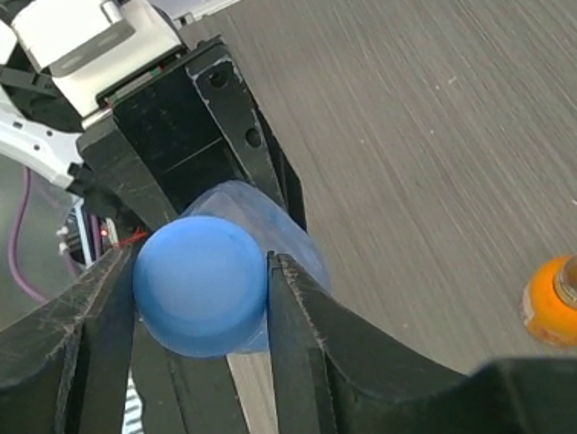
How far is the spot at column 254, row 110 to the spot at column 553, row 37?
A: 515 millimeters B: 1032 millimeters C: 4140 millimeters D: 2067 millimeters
A
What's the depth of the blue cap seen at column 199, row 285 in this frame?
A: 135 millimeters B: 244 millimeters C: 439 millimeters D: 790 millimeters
A
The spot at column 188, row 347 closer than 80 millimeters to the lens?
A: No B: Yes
A
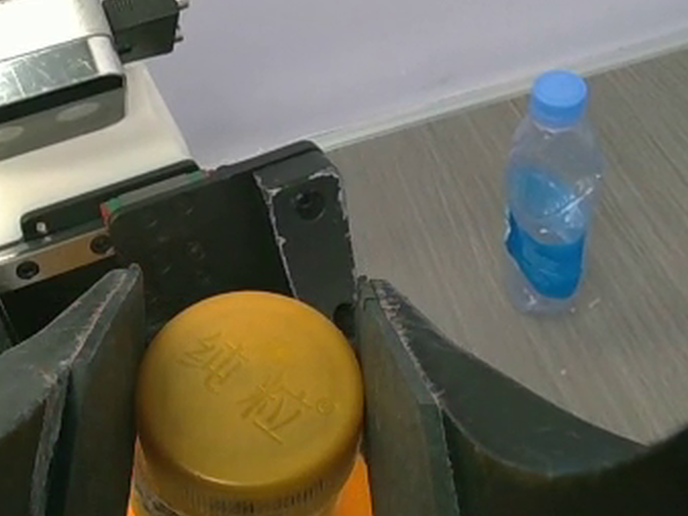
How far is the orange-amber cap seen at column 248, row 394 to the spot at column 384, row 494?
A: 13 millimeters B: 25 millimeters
B
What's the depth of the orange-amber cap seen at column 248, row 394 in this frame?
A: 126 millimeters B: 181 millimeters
A
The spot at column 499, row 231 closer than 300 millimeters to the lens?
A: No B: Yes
A
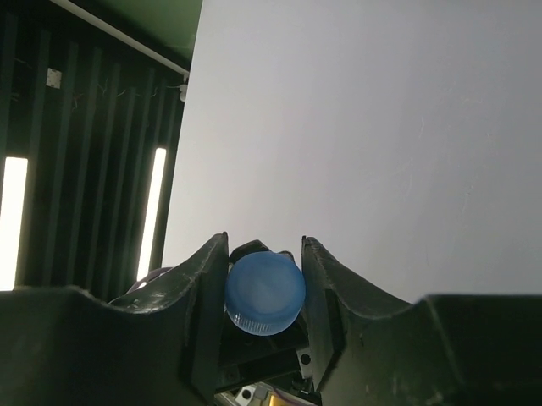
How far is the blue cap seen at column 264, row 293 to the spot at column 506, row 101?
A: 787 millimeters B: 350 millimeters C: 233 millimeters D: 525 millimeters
A
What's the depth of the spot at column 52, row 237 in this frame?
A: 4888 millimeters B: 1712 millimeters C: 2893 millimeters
B
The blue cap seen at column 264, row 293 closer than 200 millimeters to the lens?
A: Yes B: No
A
